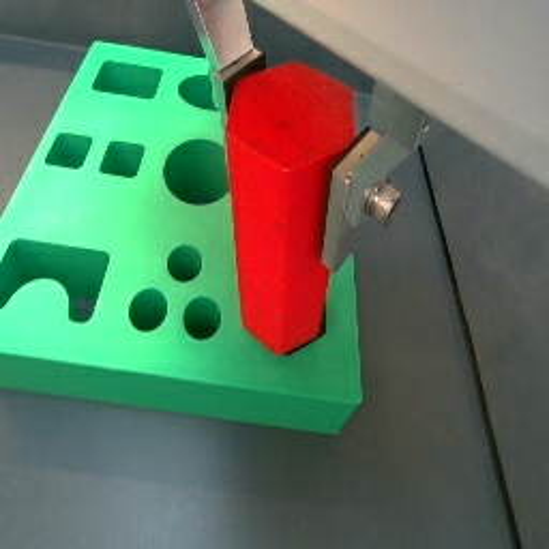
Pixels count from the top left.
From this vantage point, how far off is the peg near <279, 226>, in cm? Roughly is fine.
~13 cm.
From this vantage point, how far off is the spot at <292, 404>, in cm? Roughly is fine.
~19 cm.
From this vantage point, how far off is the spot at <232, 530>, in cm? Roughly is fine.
~19 cm.
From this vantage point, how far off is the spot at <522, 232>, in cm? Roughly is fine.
~26 cm.
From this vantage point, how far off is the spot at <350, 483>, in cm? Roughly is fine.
~21 cm.
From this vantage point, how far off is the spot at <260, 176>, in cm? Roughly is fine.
~12 cm.
